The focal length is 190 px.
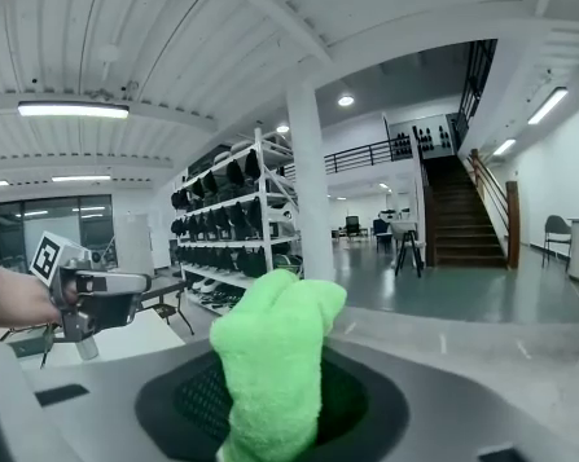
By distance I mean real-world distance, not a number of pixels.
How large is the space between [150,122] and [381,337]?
13.340 ft

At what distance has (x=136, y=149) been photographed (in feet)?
9.885

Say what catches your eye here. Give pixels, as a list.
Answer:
- green cloth (275, 334)

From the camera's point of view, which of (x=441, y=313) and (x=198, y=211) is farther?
(x=198, y=211)

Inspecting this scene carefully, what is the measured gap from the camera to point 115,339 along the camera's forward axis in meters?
0.570

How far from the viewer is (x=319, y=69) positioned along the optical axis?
1.685m

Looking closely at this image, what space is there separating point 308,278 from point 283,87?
2.140 metres

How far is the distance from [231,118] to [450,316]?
11.281ft

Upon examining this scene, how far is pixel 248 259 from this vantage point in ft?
5.820

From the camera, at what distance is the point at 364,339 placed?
1729 millimetres

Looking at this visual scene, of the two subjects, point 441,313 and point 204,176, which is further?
point 204,176

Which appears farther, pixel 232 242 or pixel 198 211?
pixel 198 211

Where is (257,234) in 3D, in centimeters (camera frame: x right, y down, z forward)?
(-33.1, 3.9, 198.2)

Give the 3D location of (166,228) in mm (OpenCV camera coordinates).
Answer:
(-3716, -102, 5288)

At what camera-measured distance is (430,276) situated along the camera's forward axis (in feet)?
7.938

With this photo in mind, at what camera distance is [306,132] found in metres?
1.897

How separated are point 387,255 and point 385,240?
0.999 m

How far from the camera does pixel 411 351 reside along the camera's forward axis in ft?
4.615
